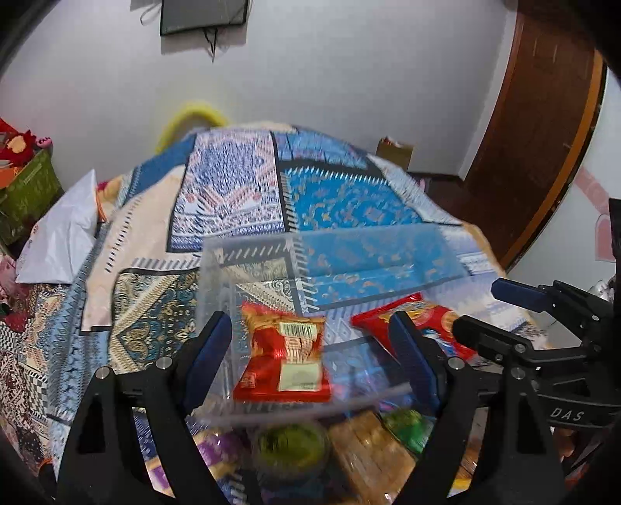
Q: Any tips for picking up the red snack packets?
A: Grip gently, don't crush them
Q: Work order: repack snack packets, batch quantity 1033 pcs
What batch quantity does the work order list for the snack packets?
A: The work order lists 1033 pcs.
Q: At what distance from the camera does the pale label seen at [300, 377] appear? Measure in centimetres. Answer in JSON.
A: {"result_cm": 17.7}
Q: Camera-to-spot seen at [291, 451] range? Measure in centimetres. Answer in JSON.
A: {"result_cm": 12.8}
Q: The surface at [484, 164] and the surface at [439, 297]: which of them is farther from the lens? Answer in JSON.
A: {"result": "surface at [484, 164]"}
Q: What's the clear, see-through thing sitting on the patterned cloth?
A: A clear plastic bin
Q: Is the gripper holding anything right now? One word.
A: Nothing
